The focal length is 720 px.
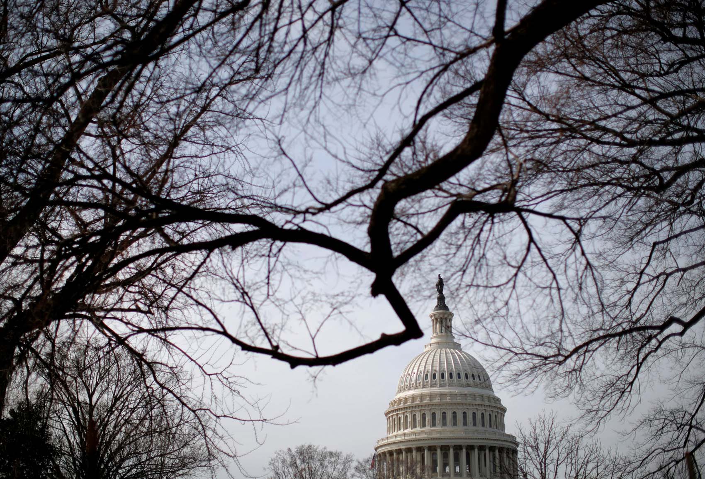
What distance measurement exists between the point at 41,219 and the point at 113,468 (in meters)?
10.7

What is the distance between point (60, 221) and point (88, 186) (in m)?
1.67

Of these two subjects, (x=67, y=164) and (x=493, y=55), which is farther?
(x=67, y=164)

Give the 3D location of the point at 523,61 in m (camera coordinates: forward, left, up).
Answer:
(7.62, -1.79, 1.87)

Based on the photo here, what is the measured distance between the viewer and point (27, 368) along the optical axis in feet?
18.9

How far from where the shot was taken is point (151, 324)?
6312 millimetres

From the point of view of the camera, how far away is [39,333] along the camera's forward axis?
5.47 m

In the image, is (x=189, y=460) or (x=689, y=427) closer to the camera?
(x=689, y=427)

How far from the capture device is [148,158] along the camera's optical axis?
20.4ft

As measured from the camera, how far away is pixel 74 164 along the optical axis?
4.85m

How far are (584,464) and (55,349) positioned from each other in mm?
29012

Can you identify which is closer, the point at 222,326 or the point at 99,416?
the point at 222,326

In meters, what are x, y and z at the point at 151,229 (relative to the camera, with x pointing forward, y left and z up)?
(6.36, 1.77, 0.09)

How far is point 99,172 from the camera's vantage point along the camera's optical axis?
18.4 feet

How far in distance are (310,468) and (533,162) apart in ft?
167

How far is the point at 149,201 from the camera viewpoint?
4617 millimetres

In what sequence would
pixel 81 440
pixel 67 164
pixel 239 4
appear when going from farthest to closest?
1. pixel 81 440
2. pixel 67 164
3. pixel 239 4

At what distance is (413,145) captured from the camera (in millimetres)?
4676

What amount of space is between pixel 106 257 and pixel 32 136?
1024 millimetres

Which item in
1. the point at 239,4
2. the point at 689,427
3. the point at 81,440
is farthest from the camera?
the point at 81,440

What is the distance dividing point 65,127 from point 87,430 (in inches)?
330

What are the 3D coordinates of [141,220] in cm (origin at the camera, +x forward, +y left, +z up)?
(421, 123, 11)

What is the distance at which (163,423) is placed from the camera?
8.91m
